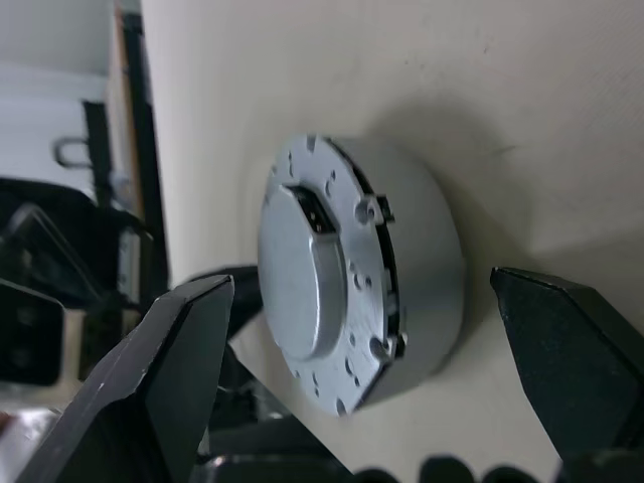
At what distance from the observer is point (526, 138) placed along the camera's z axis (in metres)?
0.098

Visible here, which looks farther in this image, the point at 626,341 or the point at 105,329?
the point at 105,329

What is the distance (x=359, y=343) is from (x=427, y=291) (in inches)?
0.95

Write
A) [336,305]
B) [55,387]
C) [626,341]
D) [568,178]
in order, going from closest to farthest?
1. [626,341]
2. [568,178]
3. [336,305]
4. [55,387]

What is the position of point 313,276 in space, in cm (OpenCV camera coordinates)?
(-0.1, 1.0, 11.3)

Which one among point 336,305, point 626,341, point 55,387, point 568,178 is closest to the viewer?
point 626,341

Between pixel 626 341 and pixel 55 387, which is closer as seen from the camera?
pixel 626 341

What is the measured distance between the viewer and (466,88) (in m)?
0.111

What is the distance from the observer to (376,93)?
144 millimetres

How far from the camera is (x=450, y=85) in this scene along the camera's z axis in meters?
0.115

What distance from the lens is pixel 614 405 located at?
0.063 metres

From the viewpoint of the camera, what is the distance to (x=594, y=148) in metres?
0.086

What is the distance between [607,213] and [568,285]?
0.85 inches

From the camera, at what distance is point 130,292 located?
201mm

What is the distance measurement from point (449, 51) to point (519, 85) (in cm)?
2.5

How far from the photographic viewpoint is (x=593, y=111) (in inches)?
3.36

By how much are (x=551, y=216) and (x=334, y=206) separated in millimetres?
56

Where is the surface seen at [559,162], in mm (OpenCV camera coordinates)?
(57, -18, 93)

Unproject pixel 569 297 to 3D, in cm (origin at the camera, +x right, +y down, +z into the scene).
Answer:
(4.8, 1.1, 7.4)

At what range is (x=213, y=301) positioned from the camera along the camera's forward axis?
83 mm

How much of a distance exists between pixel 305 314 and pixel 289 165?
0.159 feet

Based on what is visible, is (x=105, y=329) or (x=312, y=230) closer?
(x=312, y=230)

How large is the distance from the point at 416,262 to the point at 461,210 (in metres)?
0.028
